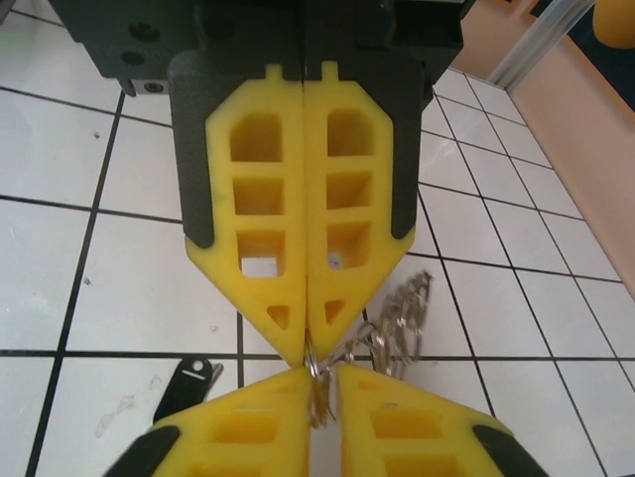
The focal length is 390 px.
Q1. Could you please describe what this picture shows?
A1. Yellow and black gripper fingers meet over a white tiled surface, with a blurry shiny metallic chain-like object at their tips and a small black item lying nearby.

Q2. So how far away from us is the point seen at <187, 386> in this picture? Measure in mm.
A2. approx. 228 millimetres

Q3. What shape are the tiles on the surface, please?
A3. The tiles are four-sided, like squares or rectangles.

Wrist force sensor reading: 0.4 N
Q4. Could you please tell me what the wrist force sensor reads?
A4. 0.4 N

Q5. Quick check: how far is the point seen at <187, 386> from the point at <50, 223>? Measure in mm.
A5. approx. 137 millimetres

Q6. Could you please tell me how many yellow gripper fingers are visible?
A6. Four yellow fingers

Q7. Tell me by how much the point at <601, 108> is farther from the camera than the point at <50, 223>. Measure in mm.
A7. approx. 349 millimetres

